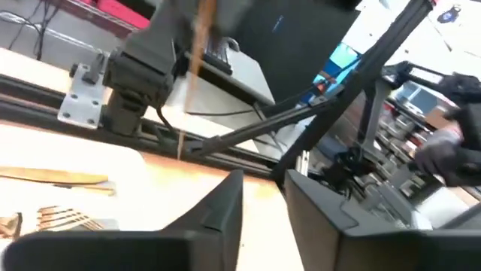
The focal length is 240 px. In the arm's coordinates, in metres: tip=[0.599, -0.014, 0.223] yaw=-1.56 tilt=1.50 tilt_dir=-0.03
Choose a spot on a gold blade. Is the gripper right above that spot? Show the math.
Gold blade: pixel (53, 178)
Spot straight below the gripper: below the image
Gap right in the image ≈ -0.149 m
Gap up in the image ≈ 0.136 m
Image right, in the arm's axes = (cos(yaw), sin(yaw)) = (cos(-1.56), sin(-1.56)) = (0.011, -1.000)
Image up, in the arm's axes = (-sin(yaw), cos(yaw)) = (1.000, 0.011)
Move = gap right × image right + gap up × image up = -0.149 × (0.011, -1.000) + 0.136 × (1.000, 0.011) = (0.134, 0.150) m
Target = tip + move = (0.599, -0.014) + (0.134, 0.150) = (0.733, 0.136) m
Distance to move = √(0.134² + 0.150²) = 0.201 m
Lined up (within 0.02 m)? 0.201 ≥ 0.02, so no
